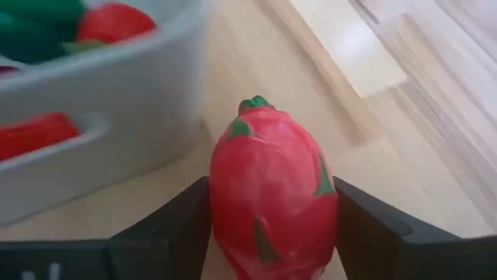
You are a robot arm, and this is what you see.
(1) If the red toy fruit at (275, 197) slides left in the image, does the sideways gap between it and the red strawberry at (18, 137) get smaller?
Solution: yes
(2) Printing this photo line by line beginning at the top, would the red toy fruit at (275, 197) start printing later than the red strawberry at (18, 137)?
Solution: yes
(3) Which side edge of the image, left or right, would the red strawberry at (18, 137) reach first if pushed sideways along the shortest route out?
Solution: left
